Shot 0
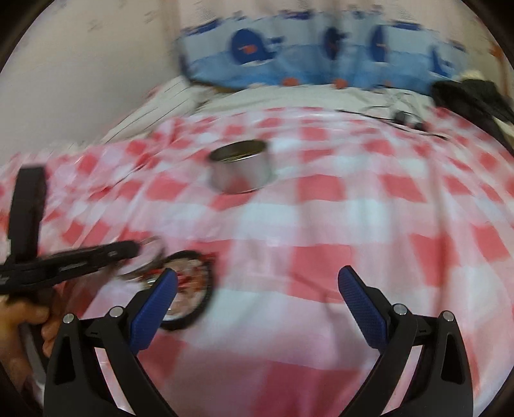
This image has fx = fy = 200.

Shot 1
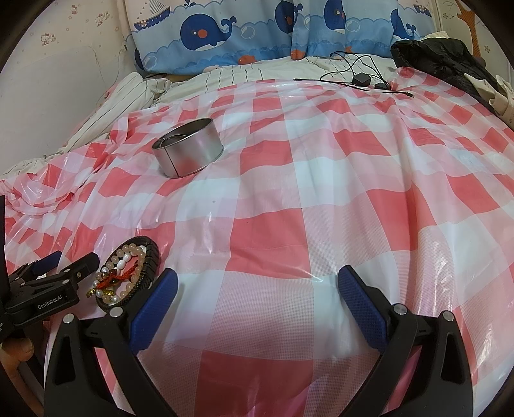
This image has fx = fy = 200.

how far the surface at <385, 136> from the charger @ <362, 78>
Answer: ~46.5cm
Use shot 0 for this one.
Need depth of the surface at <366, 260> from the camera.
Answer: ~14.3cm
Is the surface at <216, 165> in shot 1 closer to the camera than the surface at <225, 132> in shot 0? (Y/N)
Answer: Y
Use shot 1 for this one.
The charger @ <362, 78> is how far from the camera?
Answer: ~45.2cm
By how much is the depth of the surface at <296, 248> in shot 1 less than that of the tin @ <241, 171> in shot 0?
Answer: 12.5cm
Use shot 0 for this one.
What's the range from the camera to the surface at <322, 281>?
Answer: ~14.1cm
